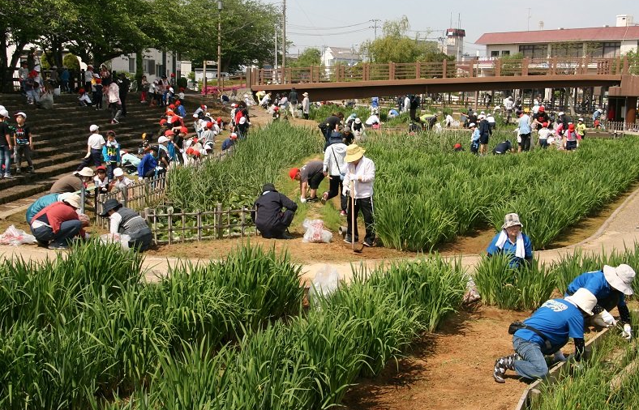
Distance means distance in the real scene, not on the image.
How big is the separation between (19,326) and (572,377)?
12.9 ft

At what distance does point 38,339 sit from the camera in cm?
500

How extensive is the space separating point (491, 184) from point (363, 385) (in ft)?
24.4

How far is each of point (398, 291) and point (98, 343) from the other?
257 cm

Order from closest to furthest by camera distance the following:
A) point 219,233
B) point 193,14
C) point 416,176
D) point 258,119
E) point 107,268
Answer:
point 107,268 → point 219,233 → point 416,176 → point 258,119 → point 193,14

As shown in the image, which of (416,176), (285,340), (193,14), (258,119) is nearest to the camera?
(285,340)

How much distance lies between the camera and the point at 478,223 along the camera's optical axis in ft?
39.9

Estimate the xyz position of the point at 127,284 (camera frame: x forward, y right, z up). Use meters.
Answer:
(6.45, -1.59, -0.66)

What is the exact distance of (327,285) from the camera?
7.24 m

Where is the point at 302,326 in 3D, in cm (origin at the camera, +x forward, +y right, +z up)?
(538, -12, -85)

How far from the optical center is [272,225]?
1052cm

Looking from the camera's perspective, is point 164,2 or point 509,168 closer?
point 509,168

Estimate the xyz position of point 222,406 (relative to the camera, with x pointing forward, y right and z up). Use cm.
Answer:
(429, -54, -111)

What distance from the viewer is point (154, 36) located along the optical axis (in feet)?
96.7

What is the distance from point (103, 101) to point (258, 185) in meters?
12.0

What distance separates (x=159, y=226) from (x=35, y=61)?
14232 mm

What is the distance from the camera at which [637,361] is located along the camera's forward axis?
5.47m

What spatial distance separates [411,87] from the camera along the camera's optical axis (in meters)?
36.9

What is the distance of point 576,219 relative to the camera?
39.7ft

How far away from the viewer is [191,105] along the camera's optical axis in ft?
106

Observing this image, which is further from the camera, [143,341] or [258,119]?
[258,119]

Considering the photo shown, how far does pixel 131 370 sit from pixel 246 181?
9.18m
